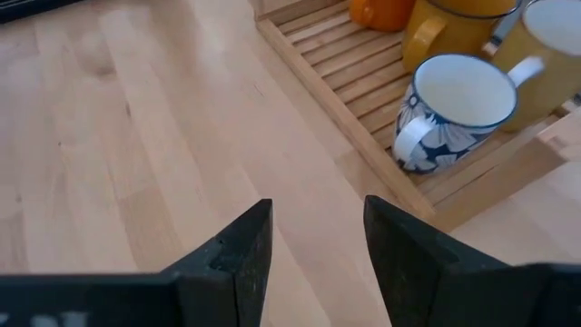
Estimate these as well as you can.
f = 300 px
Input: how much do we shift the wrist sideways to center the fingers on the amber-yellow mug at (452, 24)
Output: 0.170 metres right, roughly.
Input: What is the forward (approach-axis) distance from the jaw tips to the amber mug at (382, 14)?
Output: Still 0.378 metres.
Input: How far must the arm move sideways so the gripper is aligned with the amber mug at (382, 14)?
Output: Roughly 0.121 metres right.
Input: What's the left-right separation from the fingertips to the handle at (418, 127)?
Output: 0.095 metres right.
Input: Along the gripper's forward direction, how far do the fingertips have left to the handle at (418, 127)?
Output: Roughly 0.144 metres ahead of the tips.
Input: How much further along its pointing direction must the tool tip go to reach the level of the amber-yellow mug at (452, 24)?
Output: 0.268 metres along the approach axis.
